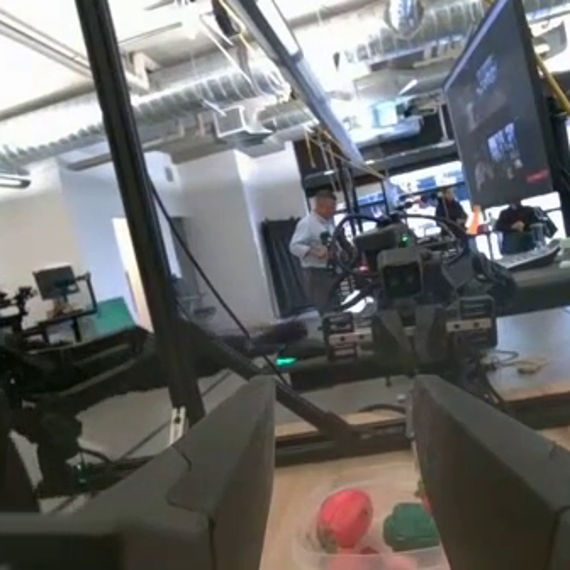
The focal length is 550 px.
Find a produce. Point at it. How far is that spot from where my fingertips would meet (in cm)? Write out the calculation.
Where the fingertips would meet: pixel (350, 393), depth ≈ 10.9 cm
Produce: pixel (343, 525), depth ≈ 48.3 cm
Ahead = object depth - fingertip depth = 48.3 - 10.9 = 37.4 cm
Right of the fingertips ≈ 3.0 cm
Down from the fingertips ≈ 18.0 cm
Distance = sqrt(ahead^2 + right^2 + down^2) = sqrt(37.4^2 + 3.0^2 + 18.0^2) = 41.6 cm
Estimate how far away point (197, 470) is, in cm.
6.7
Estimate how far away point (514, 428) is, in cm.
7.9
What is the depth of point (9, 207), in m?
4.659
